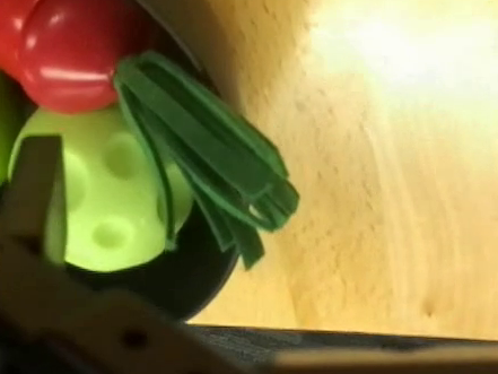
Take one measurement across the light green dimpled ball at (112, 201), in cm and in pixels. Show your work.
Actual size ≈ 5.3 cm
Edges: (85, 113), (133, 266)
Size in pixels = sqrt((133 - 85)^2 + (266 - 113)^2) = 160 px
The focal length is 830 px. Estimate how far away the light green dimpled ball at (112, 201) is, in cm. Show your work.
Depth = focal length * actual size / size in pixels = 830 * 5.3 / 160 = 27.5 cm
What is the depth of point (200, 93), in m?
0.22
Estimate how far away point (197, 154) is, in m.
0.22
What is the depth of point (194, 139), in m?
0.22
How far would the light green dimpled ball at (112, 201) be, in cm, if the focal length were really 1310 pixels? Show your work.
Depth = focal length * actual size / size in pixels = 1310 * 5.3 / 160 = 43.4 cm
